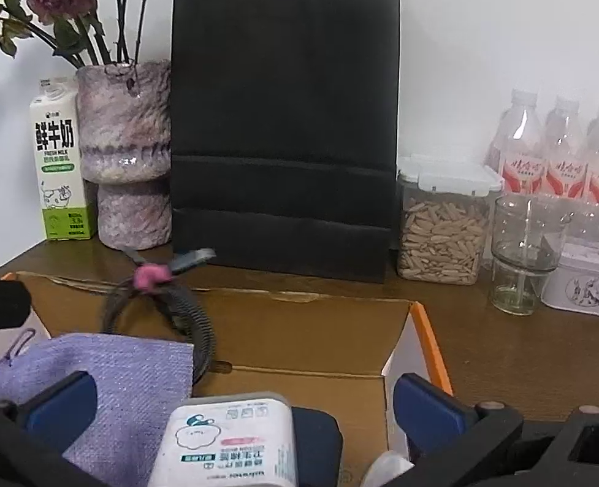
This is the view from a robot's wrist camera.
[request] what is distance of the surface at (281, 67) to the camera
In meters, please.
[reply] Approximately 0.450 meters.
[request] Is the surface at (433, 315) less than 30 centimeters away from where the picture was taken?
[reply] No.
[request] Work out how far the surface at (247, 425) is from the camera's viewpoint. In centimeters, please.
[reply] Approximately 19.4 centimeters.
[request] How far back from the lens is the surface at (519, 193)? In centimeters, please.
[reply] Approximately 47.6 centimeters.
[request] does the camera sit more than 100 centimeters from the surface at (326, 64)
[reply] No.
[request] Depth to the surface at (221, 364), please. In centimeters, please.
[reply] Approximately 34.3 centimeters.
